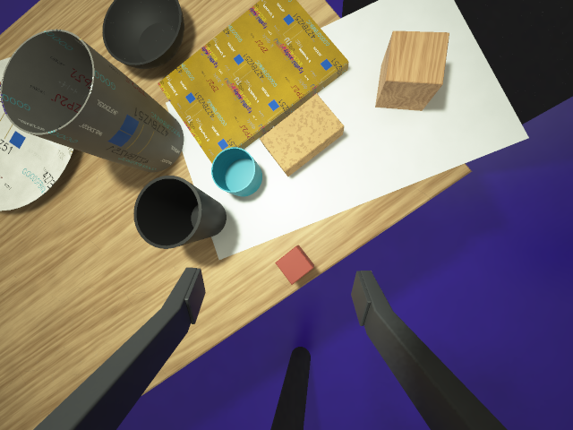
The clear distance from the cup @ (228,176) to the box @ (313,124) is 2 cm.
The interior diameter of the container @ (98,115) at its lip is 9 cm.
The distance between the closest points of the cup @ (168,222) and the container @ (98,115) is 5 cm.
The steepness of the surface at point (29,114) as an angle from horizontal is 90 degrees.
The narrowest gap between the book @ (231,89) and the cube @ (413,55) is 4 cm.
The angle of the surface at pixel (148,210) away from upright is 7 degrees.
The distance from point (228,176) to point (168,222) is 9 cm.
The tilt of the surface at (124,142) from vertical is 1 degree.
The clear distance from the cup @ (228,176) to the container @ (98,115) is 7 cm.
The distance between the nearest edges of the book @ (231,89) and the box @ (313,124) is 1 cm.
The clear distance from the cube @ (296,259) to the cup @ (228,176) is 8 cm.
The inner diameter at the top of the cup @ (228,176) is 5 cm.
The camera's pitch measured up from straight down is 10 degrees.
